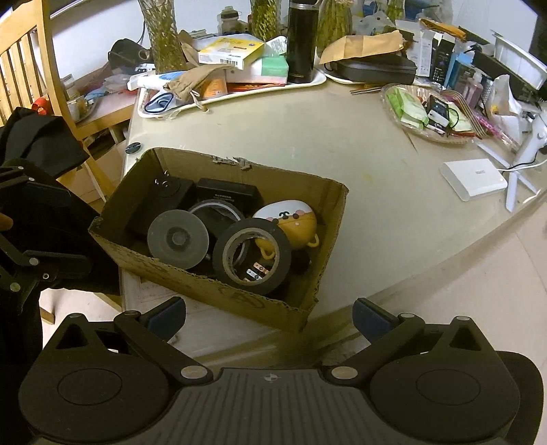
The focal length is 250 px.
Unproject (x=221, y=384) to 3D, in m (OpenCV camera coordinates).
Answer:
(-0.012, 0.034, 0.052)

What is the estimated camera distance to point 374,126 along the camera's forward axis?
0.427m

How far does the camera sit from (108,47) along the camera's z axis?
0.695 metres

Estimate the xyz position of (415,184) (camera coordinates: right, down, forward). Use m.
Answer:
(0.226, -0.083, 0.348)

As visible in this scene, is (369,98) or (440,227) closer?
(440,227)

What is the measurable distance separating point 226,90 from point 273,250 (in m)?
0.375

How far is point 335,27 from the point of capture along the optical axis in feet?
1.744

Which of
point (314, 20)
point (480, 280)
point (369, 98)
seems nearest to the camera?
point (480, 280)

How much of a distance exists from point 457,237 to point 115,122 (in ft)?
3.171

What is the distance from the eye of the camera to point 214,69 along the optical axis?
1.292ft

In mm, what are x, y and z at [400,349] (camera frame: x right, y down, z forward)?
(40, 34, 66)

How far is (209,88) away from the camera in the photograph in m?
0.425

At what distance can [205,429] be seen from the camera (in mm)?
37

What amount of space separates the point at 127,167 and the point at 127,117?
48.8 centimetres

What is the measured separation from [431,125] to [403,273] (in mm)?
357

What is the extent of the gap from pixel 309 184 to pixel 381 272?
0.131m

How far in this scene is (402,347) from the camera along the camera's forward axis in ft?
0.218

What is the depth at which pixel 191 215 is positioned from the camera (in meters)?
0.233

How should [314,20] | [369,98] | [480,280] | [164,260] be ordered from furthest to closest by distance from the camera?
[369,98], [314,20], [480,280], [164,260]

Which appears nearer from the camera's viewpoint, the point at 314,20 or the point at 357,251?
the point at 357,251

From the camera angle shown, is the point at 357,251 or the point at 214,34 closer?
the point at 357,251

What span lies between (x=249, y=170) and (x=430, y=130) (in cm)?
41.1

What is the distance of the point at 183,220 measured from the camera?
0.748 feet
